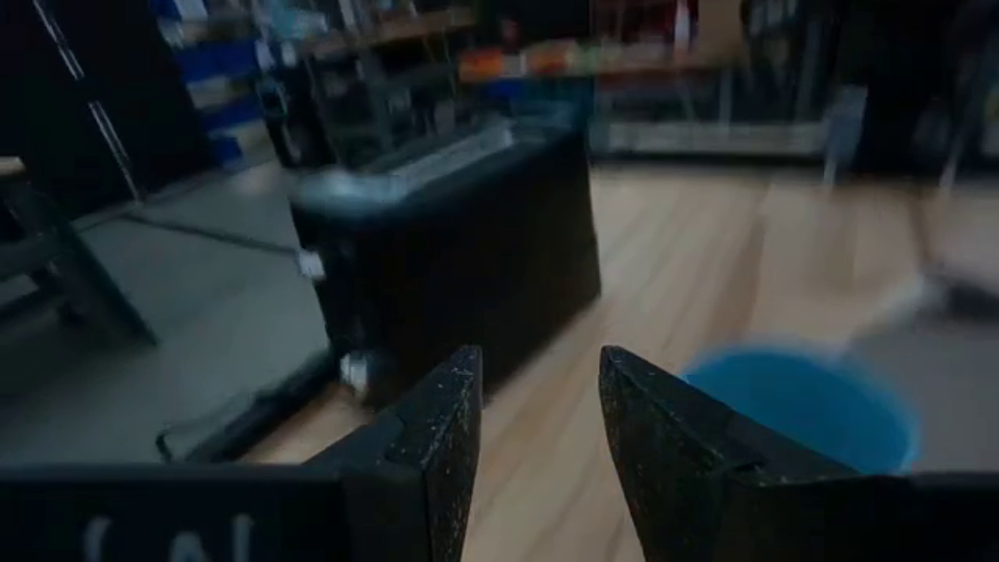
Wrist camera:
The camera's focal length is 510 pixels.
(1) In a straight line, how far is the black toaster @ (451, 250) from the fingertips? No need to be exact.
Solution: Roughly 8 inches.
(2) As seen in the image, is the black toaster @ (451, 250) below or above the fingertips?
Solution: Above.
